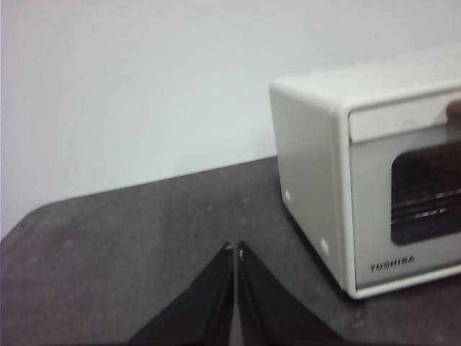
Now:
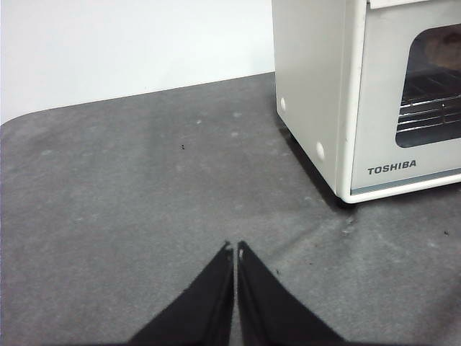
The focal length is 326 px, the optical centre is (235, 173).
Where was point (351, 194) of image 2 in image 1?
[357, 290]
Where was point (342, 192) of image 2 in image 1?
[348, 289]
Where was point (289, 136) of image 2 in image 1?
[296, 224]
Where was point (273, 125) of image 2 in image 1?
[279, 211]
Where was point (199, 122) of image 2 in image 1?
[210, 208]
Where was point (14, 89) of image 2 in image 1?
[40, 180]
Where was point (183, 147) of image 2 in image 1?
[196, 235]
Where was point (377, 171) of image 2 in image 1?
[378, 268]
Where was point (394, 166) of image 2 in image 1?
[394, 262]
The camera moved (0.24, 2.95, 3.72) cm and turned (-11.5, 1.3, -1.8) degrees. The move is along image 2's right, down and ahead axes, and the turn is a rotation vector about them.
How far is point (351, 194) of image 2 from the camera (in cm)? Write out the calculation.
Match in image 1: (357, 290)
Lens distortion: small
Without the rotation = (357, 290) rotated by (11.5, -1.3, 1.8) degrees = (340, 223)
Shift in y = 223 - 194 = 29 px
Pixels from centre = 223 - 173 = 50 px
Depth = (focal length * move down - pixels from centre * move ahead) / shift = (326 * 2.95 - 50 * 3.72) / 29 = (961.7 - 186) / 29 = 775.7 / 29 = 26.7 cm
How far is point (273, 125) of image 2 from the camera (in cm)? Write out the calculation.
Match in image 1: (279, 211)
Lens distortion: small
Without the rotation = (279, 211) rotated by (11.5, -1.3, 1.8) degrees = (271, 147)
Shift in y = 147 - 125 = 22 px
Pixels from centre = 147 - 173 = -26 px
Depth = (focal length * move down - pixels from centre * move ahead) / shift = (326 * 2.95 - (-26) * 3.72) / 22 = (961.7 - (-96.72)) / 22 = 1058.42 / 22 = 48.1 cm
